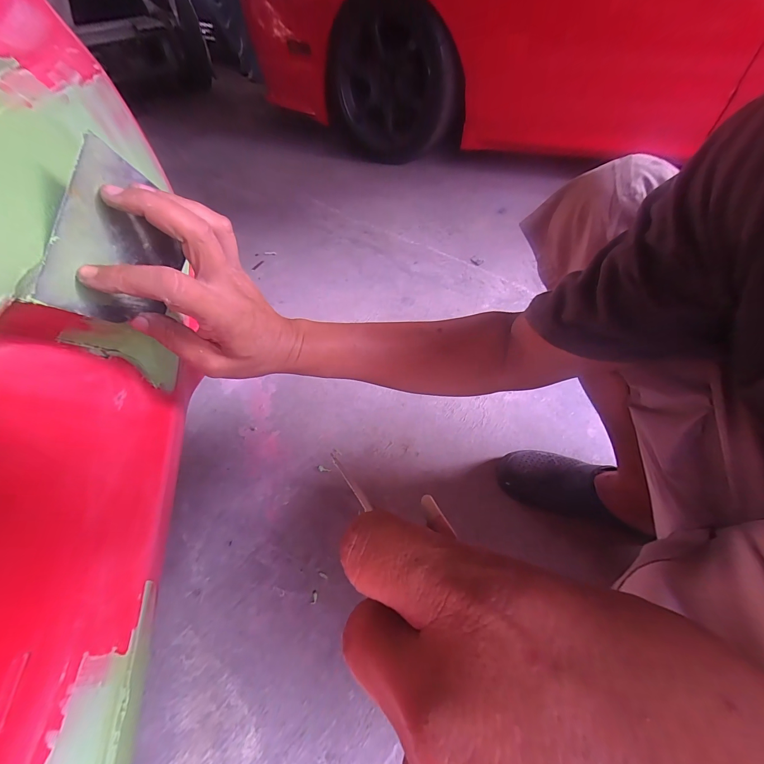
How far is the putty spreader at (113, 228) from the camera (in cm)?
24.5
